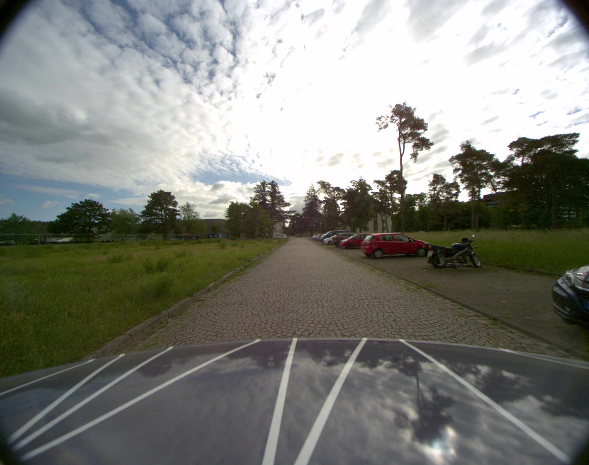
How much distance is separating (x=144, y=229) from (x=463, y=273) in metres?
83.3

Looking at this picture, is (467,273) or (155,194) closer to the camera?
(467,273)

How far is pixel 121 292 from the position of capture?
16.4ft

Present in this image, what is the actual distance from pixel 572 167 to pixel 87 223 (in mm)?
133279

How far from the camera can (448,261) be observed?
812cm

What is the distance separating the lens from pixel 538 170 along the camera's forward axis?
38.0m

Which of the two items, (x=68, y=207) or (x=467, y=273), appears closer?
(x=467, y=273)

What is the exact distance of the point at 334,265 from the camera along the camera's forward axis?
34.9ft

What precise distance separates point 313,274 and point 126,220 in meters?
92.9

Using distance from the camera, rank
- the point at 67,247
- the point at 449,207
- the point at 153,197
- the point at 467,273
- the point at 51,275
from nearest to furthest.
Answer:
the point at 467,273 < the point at 51,275 < the point at 67,247 < the point at 449,207 < the point at 153,197

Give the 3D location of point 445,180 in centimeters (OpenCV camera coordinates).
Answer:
(5144, -1864, 7106)

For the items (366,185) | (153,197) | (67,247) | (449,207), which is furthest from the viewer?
(153,197)

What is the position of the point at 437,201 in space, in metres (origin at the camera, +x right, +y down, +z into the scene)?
(53.22, -12.67, 77.42)

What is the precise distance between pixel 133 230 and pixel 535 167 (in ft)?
372

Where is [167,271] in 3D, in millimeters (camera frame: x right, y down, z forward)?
(-4888, 1409, 7903)

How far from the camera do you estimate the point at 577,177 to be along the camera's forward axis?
122ft

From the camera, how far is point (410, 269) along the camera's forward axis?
9.24 metres

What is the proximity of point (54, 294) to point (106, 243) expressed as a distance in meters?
29.6

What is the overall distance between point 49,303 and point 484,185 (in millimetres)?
66728

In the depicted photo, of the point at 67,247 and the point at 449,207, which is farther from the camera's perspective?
the point at 449,207

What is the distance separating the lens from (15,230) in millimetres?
76916

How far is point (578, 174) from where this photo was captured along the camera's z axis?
36.7 metres

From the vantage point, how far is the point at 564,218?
7346 cm
